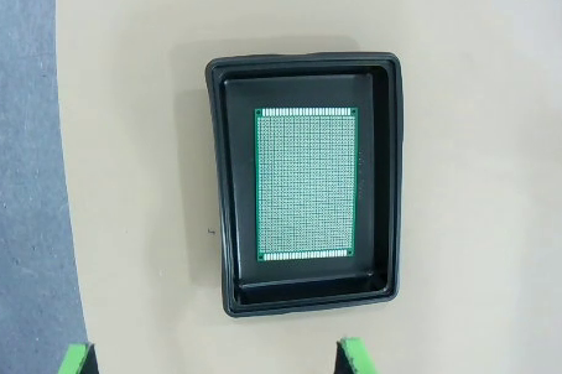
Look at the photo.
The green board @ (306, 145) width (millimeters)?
79 mm
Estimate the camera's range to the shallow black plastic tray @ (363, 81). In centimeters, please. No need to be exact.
32 cm
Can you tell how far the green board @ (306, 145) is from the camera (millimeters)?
330 mm
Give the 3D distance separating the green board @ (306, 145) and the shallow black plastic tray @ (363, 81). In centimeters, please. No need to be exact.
7 cm
